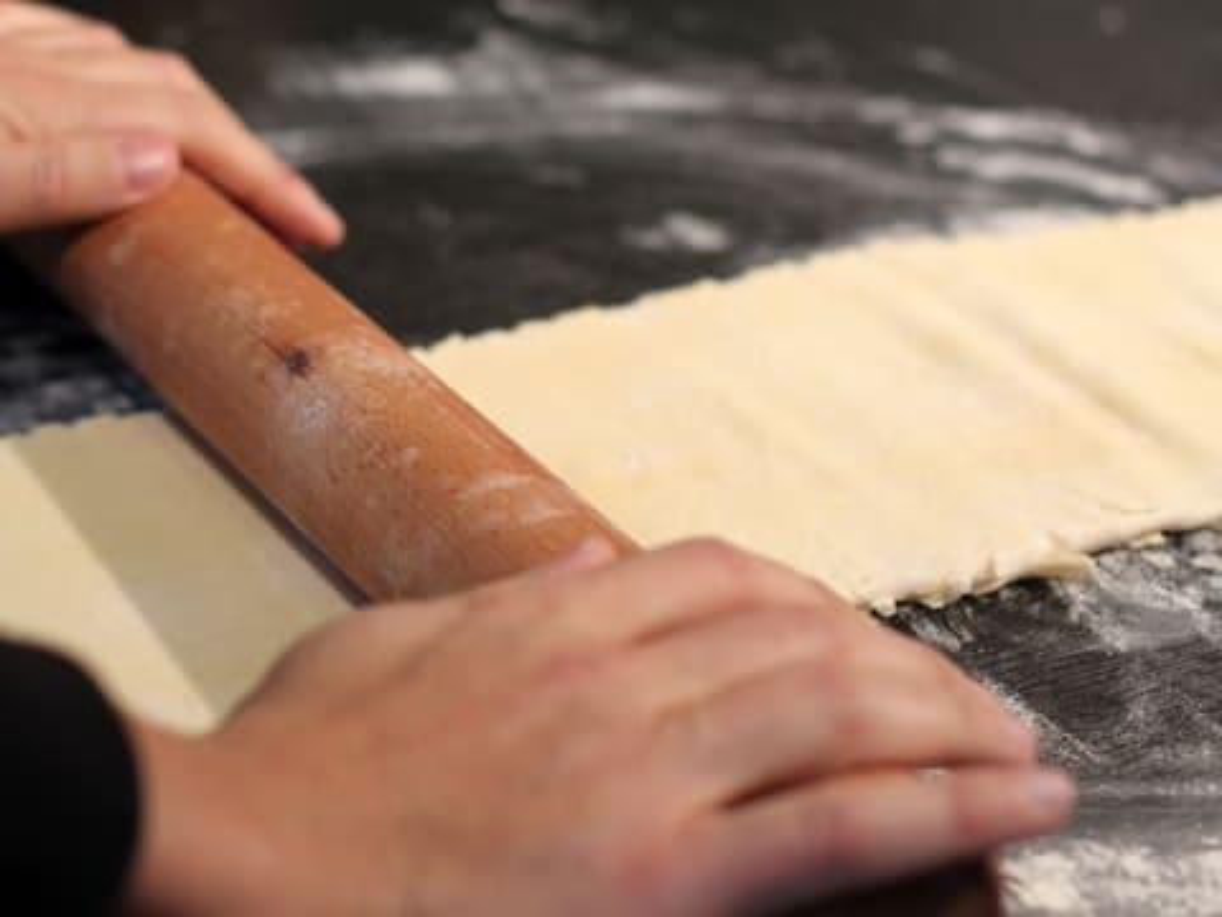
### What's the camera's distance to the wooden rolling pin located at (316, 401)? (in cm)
~81.7 centimetres

